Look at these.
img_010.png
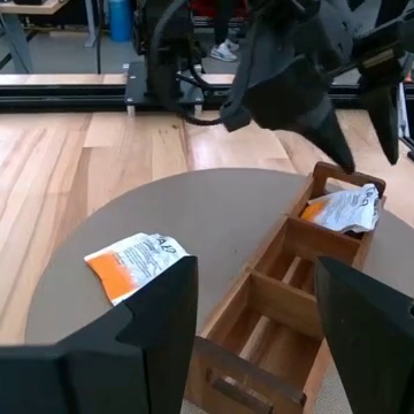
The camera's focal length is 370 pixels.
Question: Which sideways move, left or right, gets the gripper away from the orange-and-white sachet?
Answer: Right

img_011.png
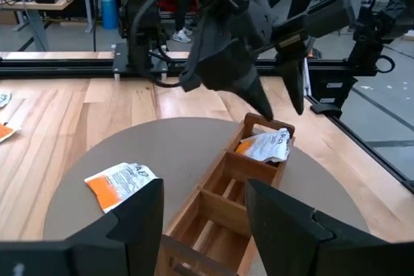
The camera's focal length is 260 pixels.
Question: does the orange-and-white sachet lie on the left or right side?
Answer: Left

